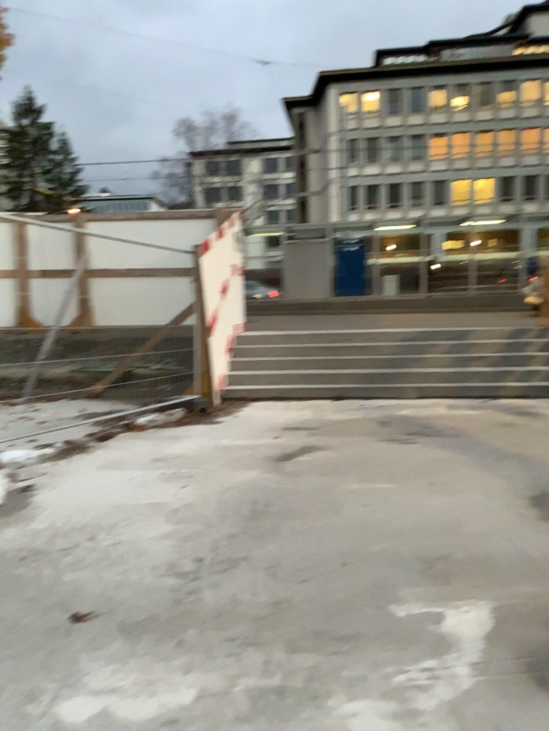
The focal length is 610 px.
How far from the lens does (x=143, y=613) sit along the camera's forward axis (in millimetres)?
2742

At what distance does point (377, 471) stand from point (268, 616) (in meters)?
2.05

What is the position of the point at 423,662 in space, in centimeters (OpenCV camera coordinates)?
(58, 117, 234)

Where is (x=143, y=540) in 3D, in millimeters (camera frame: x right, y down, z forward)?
(-753, 1055, 3512)

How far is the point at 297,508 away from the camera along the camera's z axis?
3908mm

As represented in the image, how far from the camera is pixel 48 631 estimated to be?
263 cm

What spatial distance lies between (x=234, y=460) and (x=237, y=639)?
2.47 metres

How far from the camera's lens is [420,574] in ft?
9.91

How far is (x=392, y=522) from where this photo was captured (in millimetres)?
3639

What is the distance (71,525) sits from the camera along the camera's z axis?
3.75m

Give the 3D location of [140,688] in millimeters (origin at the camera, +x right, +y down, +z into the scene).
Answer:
(-490, 1219, 2236)

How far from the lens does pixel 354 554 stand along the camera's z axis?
10.7ft

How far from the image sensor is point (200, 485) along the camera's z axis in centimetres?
438

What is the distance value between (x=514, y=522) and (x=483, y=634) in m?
1.22

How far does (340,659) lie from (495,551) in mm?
1265

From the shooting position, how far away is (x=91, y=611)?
2.78m
